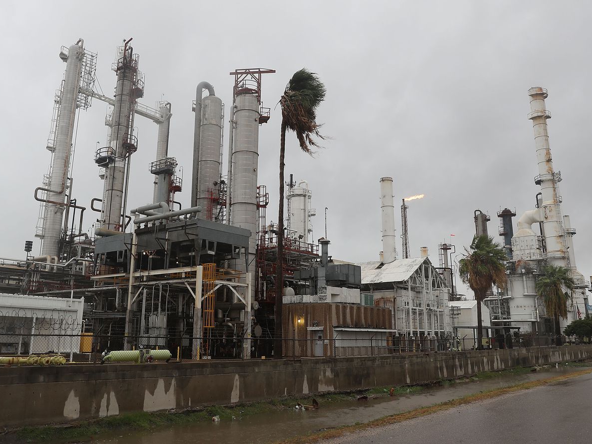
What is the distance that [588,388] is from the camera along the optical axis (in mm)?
25603

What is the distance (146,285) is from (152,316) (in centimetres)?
263

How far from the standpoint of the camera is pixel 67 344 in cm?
2663

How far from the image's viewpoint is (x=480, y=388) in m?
30.4

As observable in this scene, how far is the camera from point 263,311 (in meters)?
40.1

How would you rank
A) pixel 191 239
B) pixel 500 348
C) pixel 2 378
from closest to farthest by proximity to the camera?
pixel 2 378, pixel 191 239, pixel 500 348

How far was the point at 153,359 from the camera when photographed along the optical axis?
19.8 meters

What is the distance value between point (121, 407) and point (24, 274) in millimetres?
37775

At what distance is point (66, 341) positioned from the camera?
26.6 metres

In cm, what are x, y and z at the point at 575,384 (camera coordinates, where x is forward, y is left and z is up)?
(2862, -1643, -953)

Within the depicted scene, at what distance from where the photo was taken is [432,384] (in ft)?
105

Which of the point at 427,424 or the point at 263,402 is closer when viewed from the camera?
the point at 427,424

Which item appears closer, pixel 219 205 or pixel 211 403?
pixel 211 403

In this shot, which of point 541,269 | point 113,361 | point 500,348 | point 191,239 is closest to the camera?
point 113,361

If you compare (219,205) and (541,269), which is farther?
(541,269)

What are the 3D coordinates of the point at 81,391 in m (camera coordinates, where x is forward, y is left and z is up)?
(16.14, 7.12, -5.61)

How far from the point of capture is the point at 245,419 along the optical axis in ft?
63.5

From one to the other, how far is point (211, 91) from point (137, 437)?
41677 millimetres

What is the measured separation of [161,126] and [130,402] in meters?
59.5

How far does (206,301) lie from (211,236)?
4.26m

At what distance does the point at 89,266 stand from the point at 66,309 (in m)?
23.1

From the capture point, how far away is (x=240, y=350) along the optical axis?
108ft

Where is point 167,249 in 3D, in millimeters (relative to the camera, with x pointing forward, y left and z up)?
(33057, 8702, -1845)
